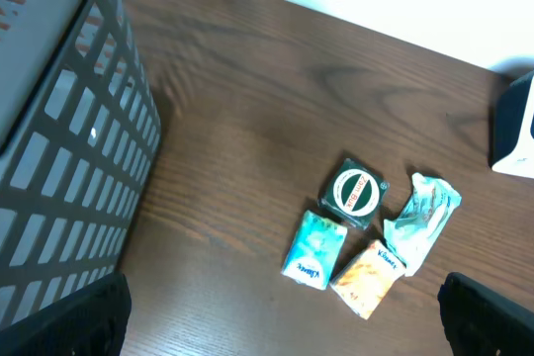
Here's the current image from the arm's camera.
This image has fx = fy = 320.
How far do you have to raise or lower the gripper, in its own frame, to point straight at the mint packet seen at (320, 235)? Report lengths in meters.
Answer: 0.142 m down
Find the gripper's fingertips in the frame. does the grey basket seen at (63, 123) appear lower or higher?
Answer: Higher
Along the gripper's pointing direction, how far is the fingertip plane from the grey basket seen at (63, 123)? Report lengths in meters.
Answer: 0.087 m
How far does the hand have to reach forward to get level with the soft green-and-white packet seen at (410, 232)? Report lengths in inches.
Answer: 9.0 in
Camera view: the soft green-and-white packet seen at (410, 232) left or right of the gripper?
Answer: Right
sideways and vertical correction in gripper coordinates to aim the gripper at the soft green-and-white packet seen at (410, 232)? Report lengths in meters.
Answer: 0.145 m right, 0.143 m down
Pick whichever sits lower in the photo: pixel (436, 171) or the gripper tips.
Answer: The gripper tips
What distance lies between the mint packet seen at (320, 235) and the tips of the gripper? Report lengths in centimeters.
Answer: 26.8 cm
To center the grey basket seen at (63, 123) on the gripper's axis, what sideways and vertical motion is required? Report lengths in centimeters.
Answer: 11.1 cm left, 2.6 cm up
